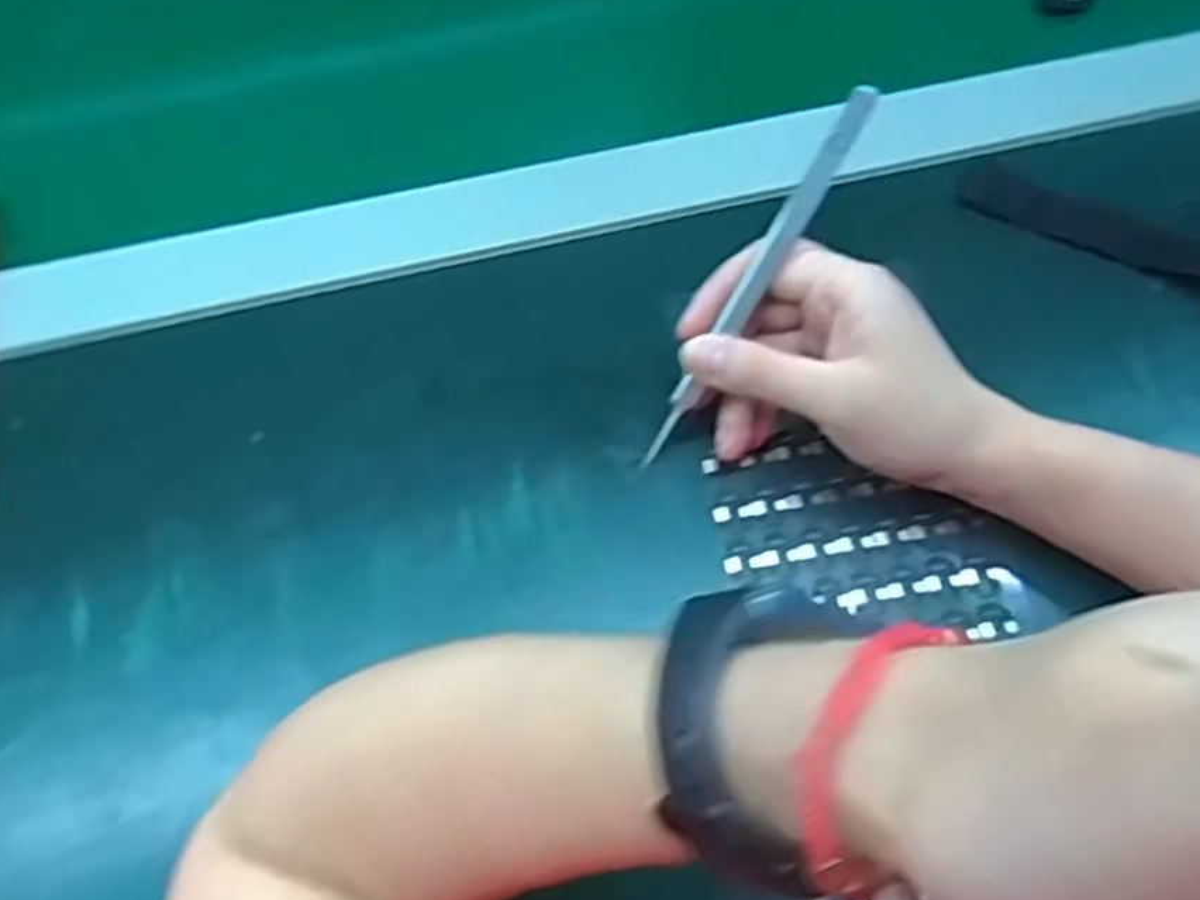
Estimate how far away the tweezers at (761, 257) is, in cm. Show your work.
Edge pixels: (874, 88), (643, 464)
True span across the line of sight ≈ 16.5 cm
Apparent span = √((874 - 643)² + (464 - 88)²) = 441 px
Focal length ≈ 980 px
Distance = focal length × true span / apparent span = 980 × 16.5 / 441 = 36.7 cm
